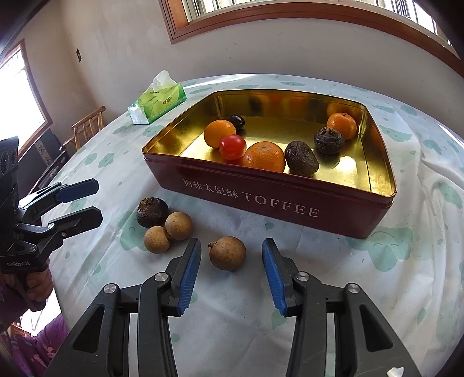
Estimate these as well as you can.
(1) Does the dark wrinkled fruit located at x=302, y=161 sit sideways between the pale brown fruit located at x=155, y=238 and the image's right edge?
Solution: Yes.
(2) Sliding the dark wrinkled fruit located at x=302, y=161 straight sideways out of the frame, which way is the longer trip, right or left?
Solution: Left.
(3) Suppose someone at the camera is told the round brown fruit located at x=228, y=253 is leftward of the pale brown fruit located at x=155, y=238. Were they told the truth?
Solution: No.
